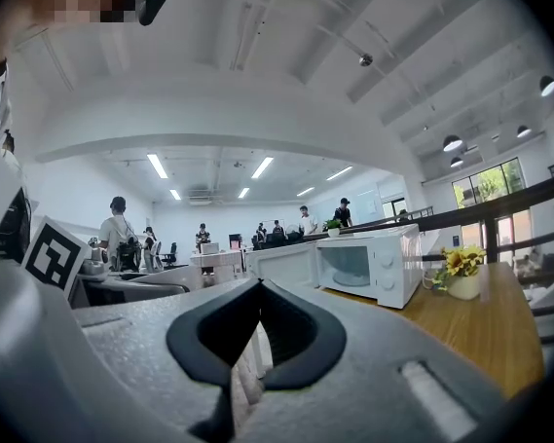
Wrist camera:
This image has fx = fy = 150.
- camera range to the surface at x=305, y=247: 756 mm
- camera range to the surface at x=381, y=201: 4339 mm
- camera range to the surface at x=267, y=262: 669 mm
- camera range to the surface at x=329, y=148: 2013 mm
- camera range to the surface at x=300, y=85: 1995 mm
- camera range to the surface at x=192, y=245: 4983 mm
